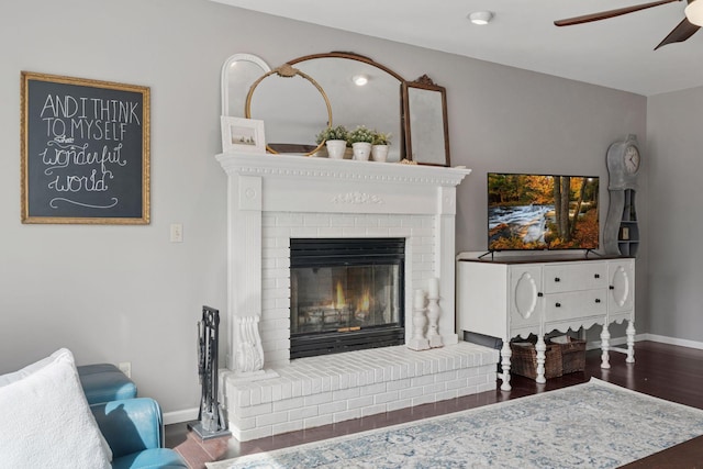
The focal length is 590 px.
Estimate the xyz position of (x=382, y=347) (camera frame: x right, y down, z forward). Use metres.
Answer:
(0.22, 0.80, 4.16)

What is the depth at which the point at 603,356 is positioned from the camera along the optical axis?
4.77 m

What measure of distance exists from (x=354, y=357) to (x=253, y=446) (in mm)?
1010

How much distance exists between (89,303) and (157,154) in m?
0.91

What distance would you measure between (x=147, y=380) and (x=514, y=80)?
367 cm

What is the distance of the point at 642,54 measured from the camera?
178 inches

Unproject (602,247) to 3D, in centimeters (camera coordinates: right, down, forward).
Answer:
(240, 13, 559)

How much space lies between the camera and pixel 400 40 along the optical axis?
4.22 metres

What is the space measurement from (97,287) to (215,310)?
0.67 meters

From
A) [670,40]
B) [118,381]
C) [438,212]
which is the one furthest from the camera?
[438,212]

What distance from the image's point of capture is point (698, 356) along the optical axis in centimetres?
524

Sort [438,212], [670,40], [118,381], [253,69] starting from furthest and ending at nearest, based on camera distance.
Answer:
[438,212], [253,69], [670,40], [118,381]

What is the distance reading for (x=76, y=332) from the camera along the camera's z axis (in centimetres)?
313

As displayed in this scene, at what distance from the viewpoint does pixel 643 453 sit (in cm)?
297

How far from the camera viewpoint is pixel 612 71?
16.5 ft

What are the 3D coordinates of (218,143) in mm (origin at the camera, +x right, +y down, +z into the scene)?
(-808, -552, 3545)

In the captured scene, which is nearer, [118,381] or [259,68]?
[118,381]

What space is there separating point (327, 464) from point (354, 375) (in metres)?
0.74

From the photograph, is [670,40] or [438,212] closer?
[670,40]

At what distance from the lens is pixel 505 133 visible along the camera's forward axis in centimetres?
488

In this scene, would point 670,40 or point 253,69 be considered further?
point 253,69

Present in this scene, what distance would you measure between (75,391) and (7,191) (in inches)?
64.4

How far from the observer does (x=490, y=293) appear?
4.27m
